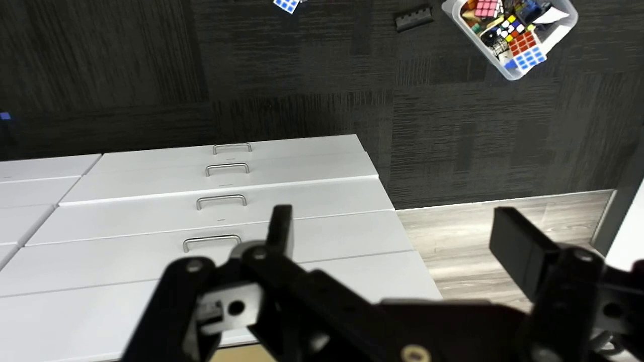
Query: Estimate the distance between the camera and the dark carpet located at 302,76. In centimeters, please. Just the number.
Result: 120
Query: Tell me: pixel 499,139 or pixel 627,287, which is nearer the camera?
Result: pixel 627,287
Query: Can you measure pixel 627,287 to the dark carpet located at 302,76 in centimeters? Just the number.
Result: 117
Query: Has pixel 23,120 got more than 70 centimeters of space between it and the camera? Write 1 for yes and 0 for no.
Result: 1
